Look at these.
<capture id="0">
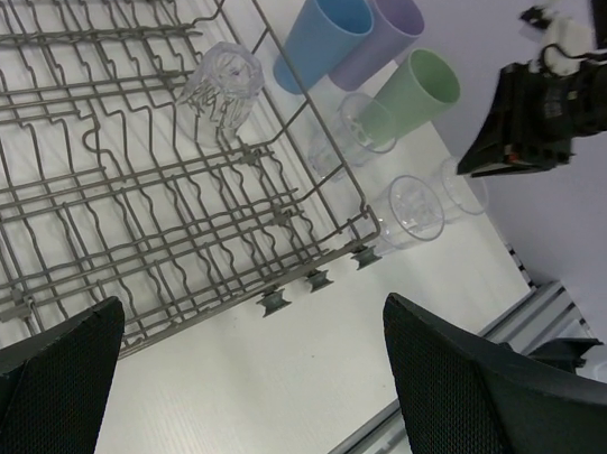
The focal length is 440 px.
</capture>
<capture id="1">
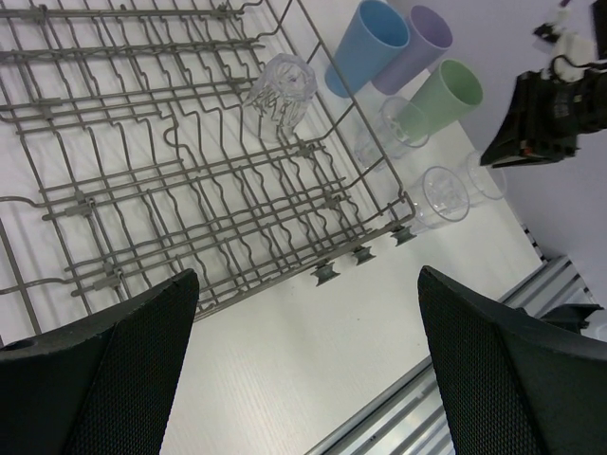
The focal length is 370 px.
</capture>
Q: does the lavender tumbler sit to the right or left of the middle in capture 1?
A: right
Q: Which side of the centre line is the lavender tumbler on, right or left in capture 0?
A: right
